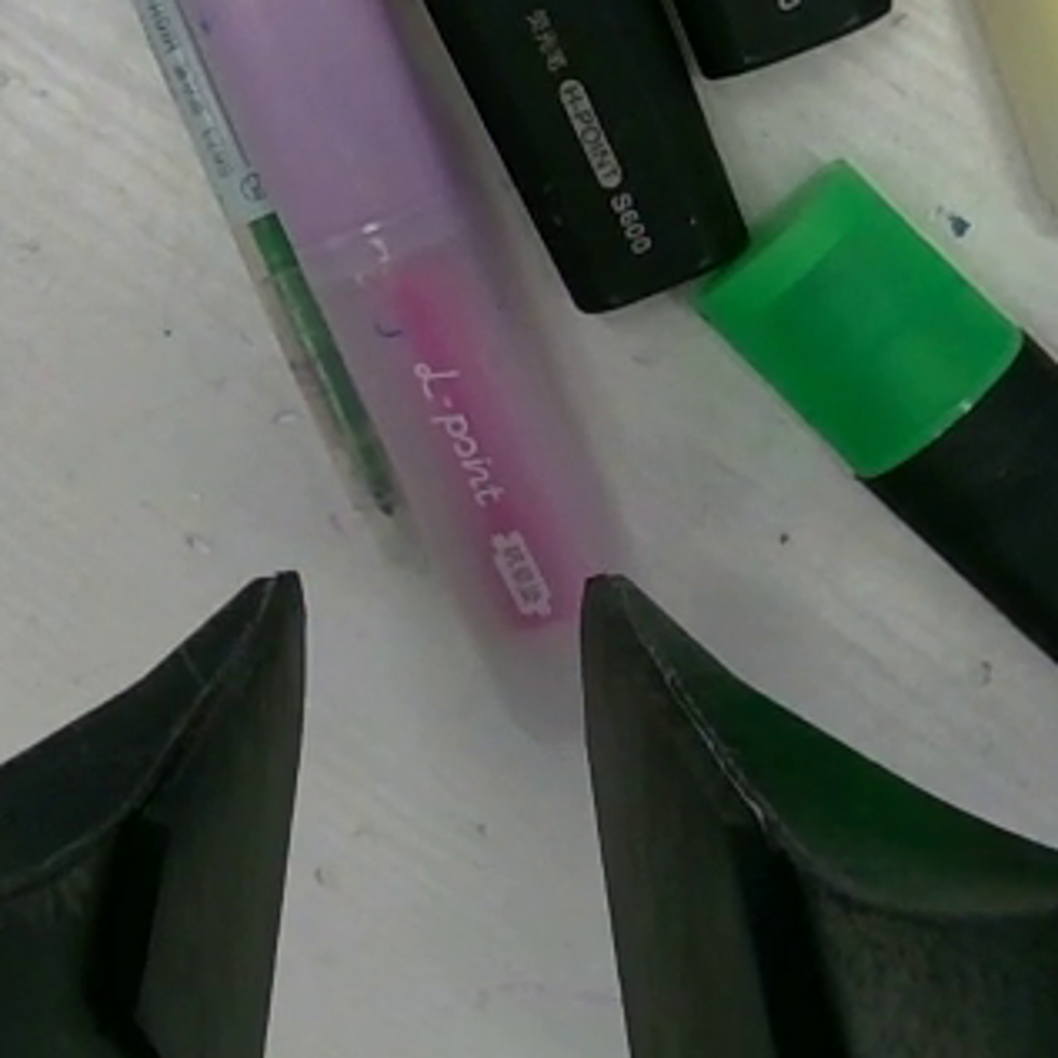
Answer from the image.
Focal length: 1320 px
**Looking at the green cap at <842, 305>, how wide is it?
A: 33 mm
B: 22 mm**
A: 33 mm

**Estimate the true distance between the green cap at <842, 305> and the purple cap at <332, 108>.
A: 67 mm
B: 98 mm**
A: 67 mm

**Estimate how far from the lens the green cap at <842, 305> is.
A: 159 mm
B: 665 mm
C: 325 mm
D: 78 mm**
A: 159 mm

